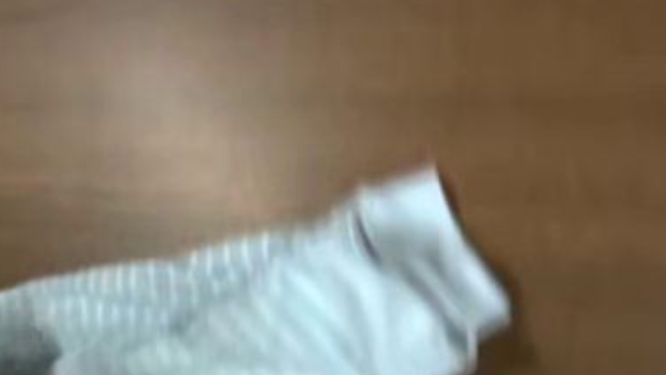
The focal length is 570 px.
(1) How far back from the lens is pixel <397, 331>? [cm] No need to be exact.
Solution: It's roughly 23cm from the lens.
(2) How far back from the lens is pixel <162, 9>? [cm] No need to be exact.
Solution: It's roughly 29cm from the lens.
(3) How far back from the lens is pixel <411, 74>? [cm] No need to be exact.
Solution: It's roughly 24cm from the lens.
(4) How far back from the lens is pixel <594, 240>? [cm] No need to be exact.
Solution: It's roughly 22cm from the lens.
(5) How far back from the lens is pixel <189, 180>? [cm] No need to be exact.
Solution: It's roughly 27cm from the lens.
